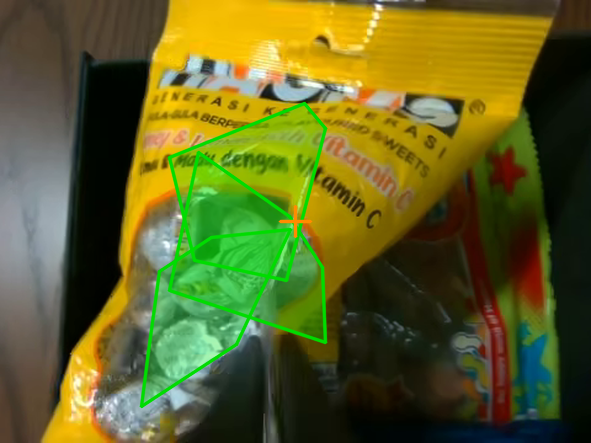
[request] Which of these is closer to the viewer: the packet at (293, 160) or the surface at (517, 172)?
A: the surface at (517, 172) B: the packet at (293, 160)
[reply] B
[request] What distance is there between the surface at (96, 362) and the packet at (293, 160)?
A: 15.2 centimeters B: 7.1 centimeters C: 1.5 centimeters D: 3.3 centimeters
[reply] B
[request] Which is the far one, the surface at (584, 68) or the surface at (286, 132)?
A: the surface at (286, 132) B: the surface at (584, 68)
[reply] B
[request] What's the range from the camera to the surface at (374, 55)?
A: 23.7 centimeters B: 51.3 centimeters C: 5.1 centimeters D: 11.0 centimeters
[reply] D
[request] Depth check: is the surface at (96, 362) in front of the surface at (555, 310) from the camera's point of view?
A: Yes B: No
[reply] A
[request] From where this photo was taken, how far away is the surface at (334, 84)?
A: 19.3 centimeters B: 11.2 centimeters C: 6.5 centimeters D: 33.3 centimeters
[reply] B
